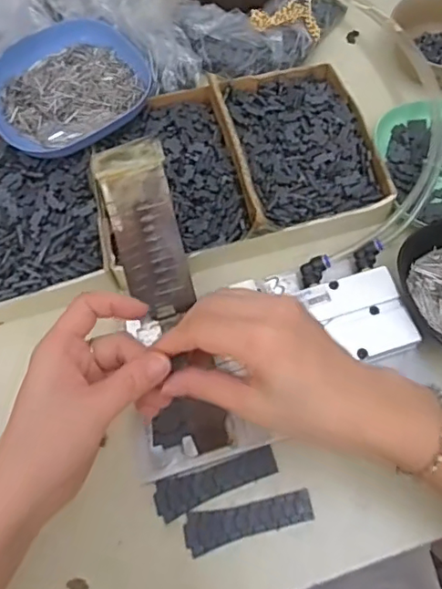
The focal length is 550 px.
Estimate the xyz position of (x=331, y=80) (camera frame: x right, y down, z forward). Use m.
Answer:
(0.108, -0.209, 0.501)

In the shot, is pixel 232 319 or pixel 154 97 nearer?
pixel 232 319

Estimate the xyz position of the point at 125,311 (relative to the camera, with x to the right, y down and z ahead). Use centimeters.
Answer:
(-5.9, 0.7, 34.8)

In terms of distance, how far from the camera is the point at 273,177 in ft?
1.510

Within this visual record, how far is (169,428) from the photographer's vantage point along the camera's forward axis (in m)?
0.413

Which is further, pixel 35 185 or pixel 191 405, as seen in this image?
pixel 35 185

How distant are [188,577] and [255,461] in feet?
0.260

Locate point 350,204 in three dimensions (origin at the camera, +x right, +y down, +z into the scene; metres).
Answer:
(0.110, -0.078, 0.456)

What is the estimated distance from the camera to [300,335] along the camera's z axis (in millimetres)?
296

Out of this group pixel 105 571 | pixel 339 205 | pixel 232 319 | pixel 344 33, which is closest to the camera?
pixel 232 319

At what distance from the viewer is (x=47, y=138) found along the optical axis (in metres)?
0.474

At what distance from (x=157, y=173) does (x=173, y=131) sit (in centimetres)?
8.8

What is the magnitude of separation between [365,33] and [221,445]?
0.450m

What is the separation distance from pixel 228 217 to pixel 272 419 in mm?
197

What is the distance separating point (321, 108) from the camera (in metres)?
0.489

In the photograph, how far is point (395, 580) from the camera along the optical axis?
1.733 ft

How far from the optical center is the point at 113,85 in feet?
1.567

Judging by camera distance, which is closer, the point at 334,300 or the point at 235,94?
the point at 334,300

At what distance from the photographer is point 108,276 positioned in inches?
17.29

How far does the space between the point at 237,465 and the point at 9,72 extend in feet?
1.288

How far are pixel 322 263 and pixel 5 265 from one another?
25.0 cm

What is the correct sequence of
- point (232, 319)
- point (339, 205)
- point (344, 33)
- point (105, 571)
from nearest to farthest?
1. point (232, 319)
2. point (105, 571)
3. point (339, 205)
4. point (344, 33)

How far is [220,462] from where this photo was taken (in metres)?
0.416
